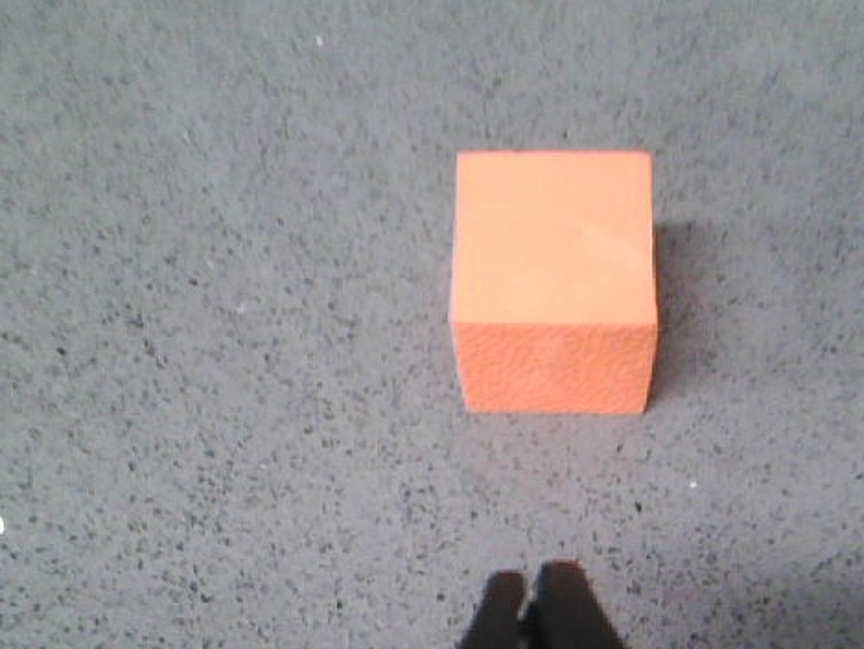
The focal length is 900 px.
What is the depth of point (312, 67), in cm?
38.1
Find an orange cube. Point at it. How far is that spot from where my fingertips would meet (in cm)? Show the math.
Where the fingertips would meet: at (554, 638), depth: about 11.7 cm
Orange cube: at (551, 246), depth: about 26.2 cm
Forward = object depth - fingertip depth = 26.2 - 11.7 = 14.5 cm
Right of the fingertips: about 0.3 cm
Down from the fingertips: about -7.3 cm
Straight-line distance = sqrt(forward^2 + right^2 + down^2) = sqrt(14.5^2 + 0.3^2 + (-7.3)^2) = 16.2 cm
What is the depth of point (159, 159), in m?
0.358
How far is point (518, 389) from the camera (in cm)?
29.0
